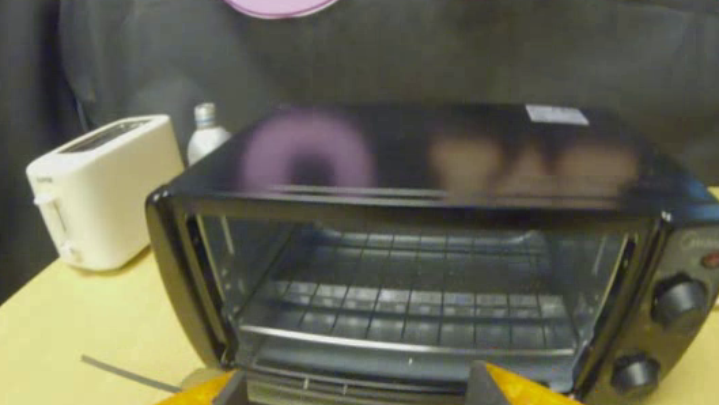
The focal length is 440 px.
Q1. I'd like to know which is nearer the camera: the white pop-up toaster at x=101, y=189 or point x=103, y=7. Return JSON.
A1. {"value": "white pop-up toaster at x=101, y=189"}

Q2. From the camera's point of view, is the small bottle at x=204, y=133 more than 780 mm away? Return JSON.
A2. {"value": false}

Q3. I need to know: is point x=513, y=215 over 90 mm from the camera? Return JSON.
A3. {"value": true}

Q4. If I'm looking through this camera, how far away is point x=31, y=45, in mm? No need to be exact. Return JSON.
A4. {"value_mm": 623}

Q5. How much farther into the scene does point x=575, y=84 lie than point x=394, y=125, in mm? No need to be exact. Return JSON.
A5. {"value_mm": 286}

Q6. depth from camera for point x=26, y=93
I need it in mm. No need to be exact. Return JSON.
A6. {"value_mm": 646}

